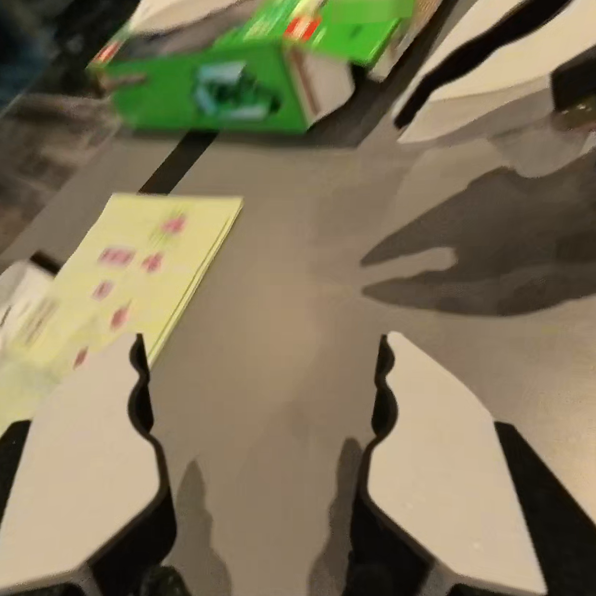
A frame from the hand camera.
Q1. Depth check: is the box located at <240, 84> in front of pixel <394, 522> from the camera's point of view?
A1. no

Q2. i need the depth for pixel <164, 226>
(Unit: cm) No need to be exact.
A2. 38 centimeters

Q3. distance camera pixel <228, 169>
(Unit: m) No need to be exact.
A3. 0.39 meters

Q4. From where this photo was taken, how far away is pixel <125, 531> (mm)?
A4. 58 millimeters

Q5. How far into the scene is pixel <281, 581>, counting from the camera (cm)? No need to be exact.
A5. 18 centimeters

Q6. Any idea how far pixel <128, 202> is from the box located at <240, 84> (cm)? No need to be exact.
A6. 16 centimeters

